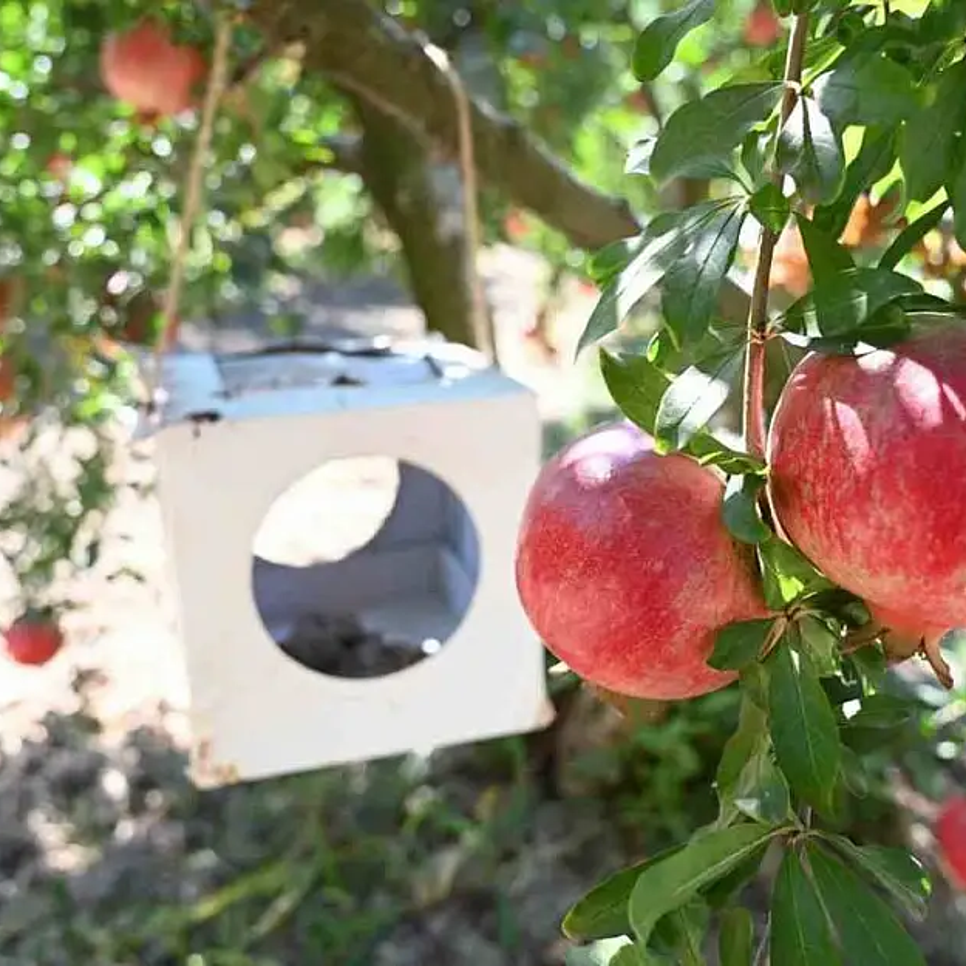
Query: Identify whichever of the hanging string at column 190, row 209 and the ripe pomegranate at column 963, row 479 lies farther from the camera.
Result: the hanging string
Query: What distance separates the thin twig at column 768, row 251 from the camera in centimeters?
Result: 53.8cm
Query: Which sits in front relative to the camera, pixel column 226, row 487 or pixel column 625, row 453?
Result: pixel column 625, row 453
Query: Distance between the thin twig at column 768, row 251 and the ripe pomegranate at column 963, row 479 please
[centimeters]
Result: 8.2cm
Query: Give the depth of the cluster of pomegranate at column 887, row 527 relative to the camera. [centimeters]
Result: 51.3cm
Query: how far between the cluster of pomegranate at column 887, row 527 and the hanging string at column 190, row 209
[centimeters]
Result: 45.9cm
Query: What's the distance between pixel column 827, row 483 and pixel column 702, row 506 in centimeters?
Result: 5.0cm
Query: please estimate depth for pixel column 702, row 506
[centimeters]
Result: 56.3cm
